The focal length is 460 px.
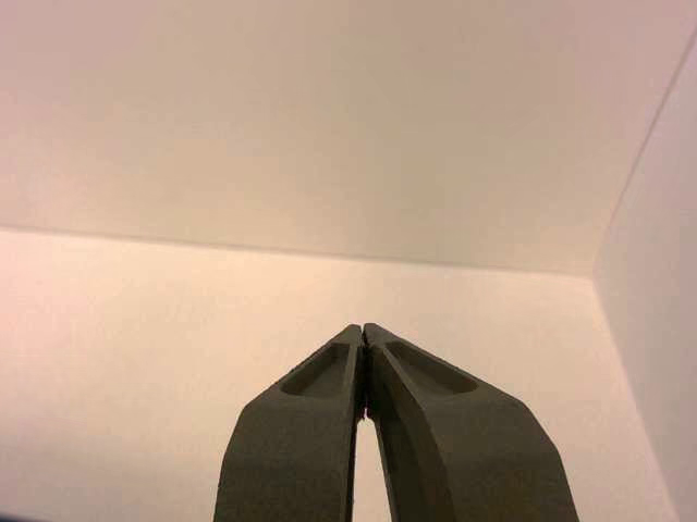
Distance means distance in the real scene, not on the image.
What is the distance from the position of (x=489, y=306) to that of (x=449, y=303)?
0.053 metres

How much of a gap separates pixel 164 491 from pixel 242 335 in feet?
0.628

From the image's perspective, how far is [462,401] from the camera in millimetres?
85

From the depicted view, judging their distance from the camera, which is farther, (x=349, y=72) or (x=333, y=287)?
(x=333, y=287)

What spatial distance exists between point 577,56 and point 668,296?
26.7 cm

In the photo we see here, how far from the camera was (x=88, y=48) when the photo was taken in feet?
1.649

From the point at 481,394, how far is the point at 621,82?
526mm

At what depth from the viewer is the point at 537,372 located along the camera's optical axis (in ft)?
1.768

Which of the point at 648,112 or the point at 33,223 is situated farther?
the point at 33,223

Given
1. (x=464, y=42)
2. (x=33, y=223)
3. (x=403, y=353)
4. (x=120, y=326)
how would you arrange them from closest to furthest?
(x=403, y=353), (x=464, y=42), (x=120, y=326), (x=33, y=223)

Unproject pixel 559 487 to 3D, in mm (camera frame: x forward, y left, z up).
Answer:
(70, -32, -34)

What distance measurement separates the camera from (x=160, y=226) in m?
0.650

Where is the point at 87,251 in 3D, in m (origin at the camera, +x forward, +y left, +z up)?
(0.669, 0.386, 0.014)

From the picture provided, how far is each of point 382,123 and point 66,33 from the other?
1.187ft

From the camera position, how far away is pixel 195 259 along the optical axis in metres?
0.661

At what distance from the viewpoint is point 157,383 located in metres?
0.505

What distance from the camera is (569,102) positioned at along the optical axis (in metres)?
0.507

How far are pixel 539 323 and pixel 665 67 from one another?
31.2 centimetres

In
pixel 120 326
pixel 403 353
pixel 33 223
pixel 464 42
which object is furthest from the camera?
pixel 33 223

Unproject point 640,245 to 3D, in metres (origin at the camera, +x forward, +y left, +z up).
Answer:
(0.543, -0.338, 0.018)

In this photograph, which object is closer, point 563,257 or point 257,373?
point 257,373

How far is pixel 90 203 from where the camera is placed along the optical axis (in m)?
0.638

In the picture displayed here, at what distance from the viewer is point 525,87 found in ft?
1.639
